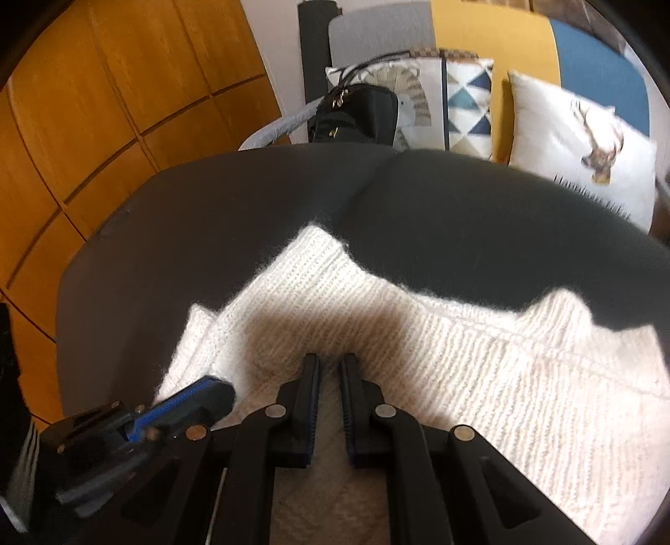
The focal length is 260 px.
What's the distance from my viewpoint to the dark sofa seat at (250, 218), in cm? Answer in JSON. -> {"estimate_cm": 26.6}
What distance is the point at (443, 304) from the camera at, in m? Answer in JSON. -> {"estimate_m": 0.131}
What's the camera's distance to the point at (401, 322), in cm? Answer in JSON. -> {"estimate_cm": 11.6}
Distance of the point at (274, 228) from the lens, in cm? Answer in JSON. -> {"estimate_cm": 24.0}
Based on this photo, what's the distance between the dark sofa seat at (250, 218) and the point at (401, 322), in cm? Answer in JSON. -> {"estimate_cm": 21.5}
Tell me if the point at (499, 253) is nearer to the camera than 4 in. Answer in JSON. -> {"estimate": false}
